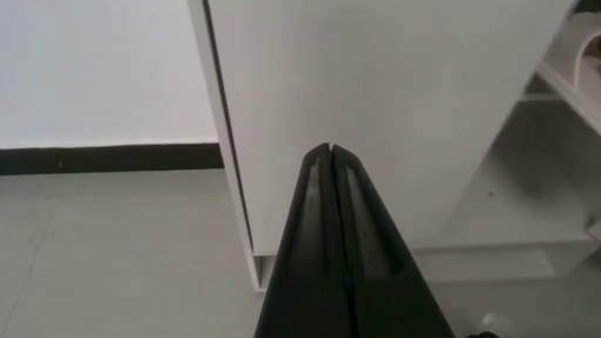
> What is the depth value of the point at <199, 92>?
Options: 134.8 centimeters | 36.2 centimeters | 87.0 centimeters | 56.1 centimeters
56.1 centimeters
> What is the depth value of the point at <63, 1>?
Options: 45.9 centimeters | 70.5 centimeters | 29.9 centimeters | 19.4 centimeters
45.9 centimeters
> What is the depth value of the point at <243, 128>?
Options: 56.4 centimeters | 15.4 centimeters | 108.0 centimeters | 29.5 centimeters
29.5 centimeters
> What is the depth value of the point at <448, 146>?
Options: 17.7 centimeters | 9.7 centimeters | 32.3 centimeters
32.3 centimeters
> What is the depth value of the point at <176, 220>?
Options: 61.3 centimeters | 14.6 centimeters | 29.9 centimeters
61.3 centimeters
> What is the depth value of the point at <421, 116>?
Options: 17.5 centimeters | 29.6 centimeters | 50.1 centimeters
29.6 centimeters
